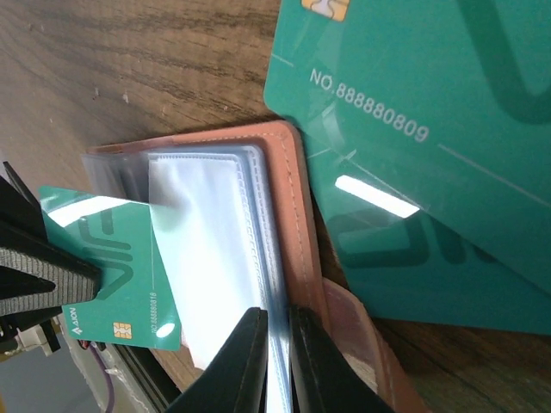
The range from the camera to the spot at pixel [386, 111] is 0.062 m.
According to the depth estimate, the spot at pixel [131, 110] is 0.141 m from the camera.
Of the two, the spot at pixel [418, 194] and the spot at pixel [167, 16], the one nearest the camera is the spot at pixel [418, 194].
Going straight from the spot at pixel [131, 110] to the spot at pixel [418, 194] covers 0.124 m.
